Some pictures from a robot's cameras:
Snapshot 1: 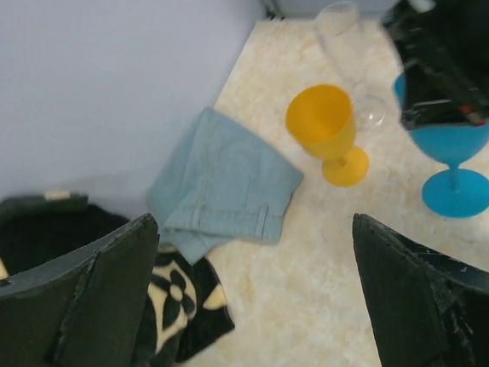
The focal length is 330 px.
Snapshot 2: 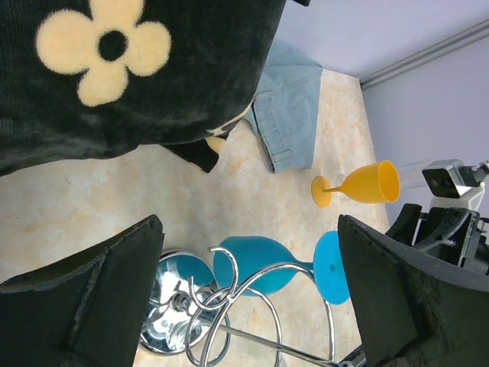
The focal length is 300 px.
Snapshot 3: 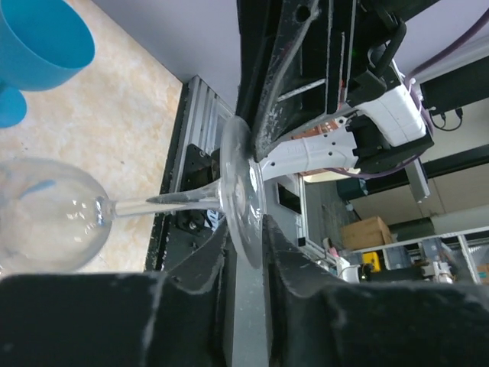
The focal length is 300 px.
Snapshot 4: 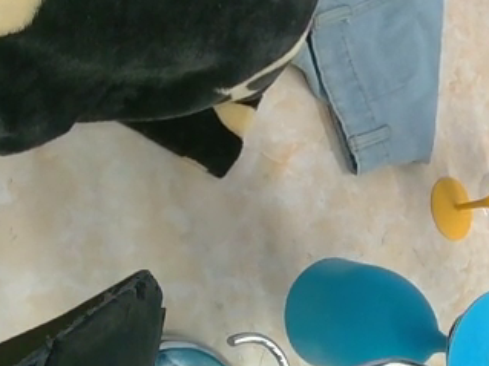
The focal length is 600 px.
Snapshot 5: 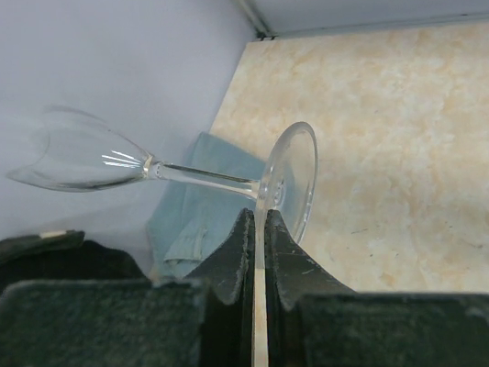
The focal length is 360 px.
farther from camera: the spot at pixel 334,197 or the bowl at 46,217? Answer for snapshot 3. The spot at pixel 334,197.
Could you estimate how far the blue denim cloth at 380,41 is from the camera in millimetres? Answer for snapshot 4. 623 millimeters.
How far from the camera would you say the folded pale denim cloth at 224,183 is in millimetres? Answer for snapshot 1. 603 millimeters.
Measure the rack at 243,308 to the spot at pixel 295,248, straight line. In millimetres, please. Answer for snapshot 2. 169 millimeters.
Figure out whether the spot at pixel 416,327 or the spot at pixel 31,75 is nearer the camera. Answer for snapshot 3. The spot at pixel 416,327.
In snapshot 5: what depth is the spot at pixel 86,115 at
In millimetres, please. 571 millimeters.
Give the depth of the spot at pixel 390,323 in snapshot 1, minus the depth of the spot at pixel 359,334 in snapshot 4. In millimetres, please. -256 millimeters.
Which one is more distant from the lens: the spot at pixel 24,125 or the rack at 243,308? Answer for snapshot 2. The rack at 243,308.
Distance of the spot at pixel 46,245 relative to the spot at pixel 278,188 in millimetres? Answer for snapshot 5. 448 millimeters.
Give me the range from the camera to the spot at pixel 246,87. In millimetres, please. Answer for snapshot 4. 418 millimeters.
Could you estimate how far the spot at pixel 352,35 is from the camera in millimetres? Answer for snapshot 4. 598 millimeters.
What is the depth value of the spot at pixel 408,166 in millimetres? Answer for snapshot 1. 488 millimeters.
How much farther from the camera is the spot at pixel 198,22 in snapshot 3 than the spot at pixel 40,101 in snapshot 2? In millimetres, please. 408 millimeters.
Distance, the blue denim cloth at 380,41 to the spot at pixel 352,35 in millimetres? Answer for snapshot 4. 42 millimeters.
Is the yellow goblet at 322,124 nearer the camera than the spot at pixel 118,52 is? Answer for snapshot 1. Yep.
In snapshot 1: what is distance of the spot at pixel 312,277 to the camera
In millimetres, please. 497 millimeters.
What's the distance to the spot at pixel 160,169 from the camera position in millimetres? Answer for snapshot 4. 483 millimeters.
